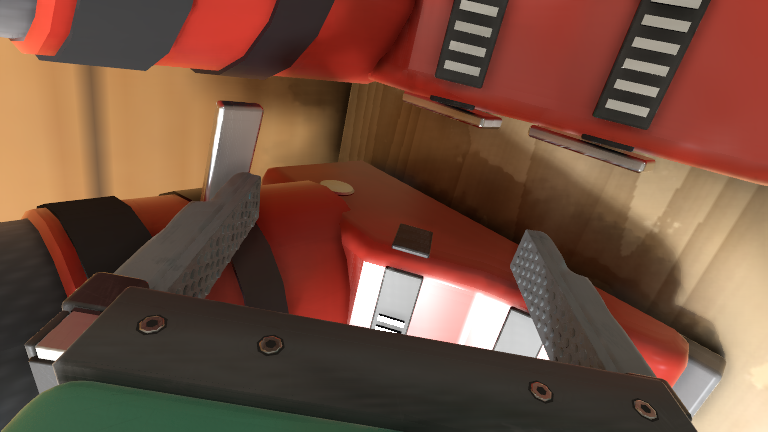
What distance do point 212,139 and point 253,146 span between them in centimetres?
1.6

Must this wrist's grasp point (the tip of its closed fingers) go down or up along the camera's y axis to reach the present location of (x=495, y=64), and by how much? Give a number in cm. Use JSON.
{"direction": "up", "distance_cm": 6.3}

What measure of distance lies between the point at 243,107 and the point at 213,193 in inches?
1.61

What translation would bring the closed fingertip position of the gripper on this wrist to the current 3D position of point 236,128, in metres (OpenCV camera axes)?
(-0.061, -0.037, -0.013)

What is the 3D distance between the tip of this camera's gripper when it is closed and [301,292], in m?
0.06

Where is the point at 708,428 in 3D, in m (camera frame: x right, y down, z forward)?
(0.170, 0.112, 0.204)

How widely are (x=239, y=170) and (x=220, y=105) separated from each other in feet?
0.10

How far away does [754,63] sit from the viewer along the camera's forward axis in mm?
129

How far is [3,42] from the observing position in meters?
0.22

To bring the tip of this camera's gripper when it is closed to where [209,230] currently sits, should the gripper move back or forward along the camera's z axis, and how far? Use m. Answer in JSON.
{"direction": "back", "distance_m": 0.048}

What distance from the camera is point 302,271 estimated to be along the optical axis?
7.30 inches

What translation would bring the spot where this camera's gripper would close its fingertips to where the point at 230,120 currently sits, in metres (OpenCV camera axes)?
(-0.062, -0.039, -0.017)

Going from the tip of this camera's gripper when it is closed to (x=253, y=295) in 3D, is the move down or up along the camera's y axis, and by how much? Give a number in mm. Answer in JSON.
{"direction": "down", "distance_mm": 30}

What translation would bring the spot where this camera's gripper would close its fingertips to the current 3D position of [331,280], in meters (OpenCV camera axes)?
(-0.030, 0.030, 0.034)

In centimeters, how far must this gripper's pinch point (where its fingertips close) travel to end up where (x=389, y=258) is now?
3.7

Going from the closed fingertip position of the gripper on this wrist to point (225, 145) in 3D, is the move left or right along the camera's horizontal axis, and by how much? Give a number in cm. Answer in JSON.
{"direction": "left", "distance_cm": 6.6}

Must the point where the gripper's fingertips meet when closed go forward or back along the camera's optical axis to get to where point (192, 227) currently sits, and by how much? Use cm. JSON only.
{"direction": "back", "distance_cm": 4.9}

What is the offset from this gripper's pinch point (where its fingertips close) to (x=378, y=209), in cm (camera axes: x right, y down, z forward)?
(-0.7, -0.7, 7.3)

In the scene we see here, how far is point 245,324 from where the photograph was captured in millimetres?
72

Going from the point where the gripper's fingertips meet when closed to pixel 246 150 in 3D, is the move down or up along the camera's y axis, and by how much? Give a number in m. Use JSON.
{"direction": "up", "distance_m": 0.030}
